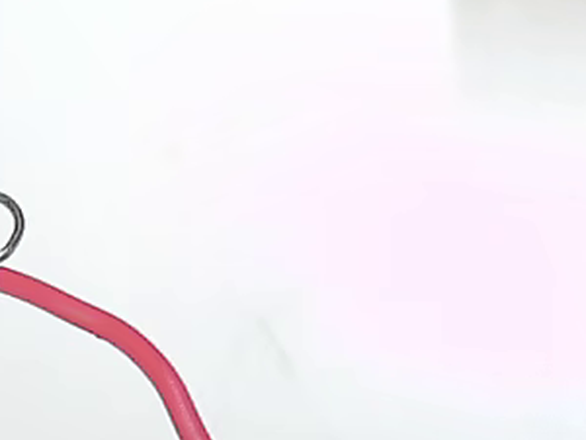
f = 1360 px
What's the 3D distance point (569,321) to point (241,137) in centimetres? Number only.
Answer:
7.7
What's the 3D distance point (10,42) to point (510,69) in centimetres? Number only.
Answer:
11.1
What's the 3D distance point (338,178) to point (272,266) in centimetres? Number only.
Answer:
2.3
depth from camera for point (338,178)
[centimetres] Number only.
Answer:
27.1
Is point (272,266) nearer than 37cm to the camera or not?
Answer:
yes
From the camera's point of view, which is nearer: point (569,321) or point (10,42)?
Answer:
point (569,321)
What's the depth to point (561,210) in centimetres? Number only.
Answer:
26.4
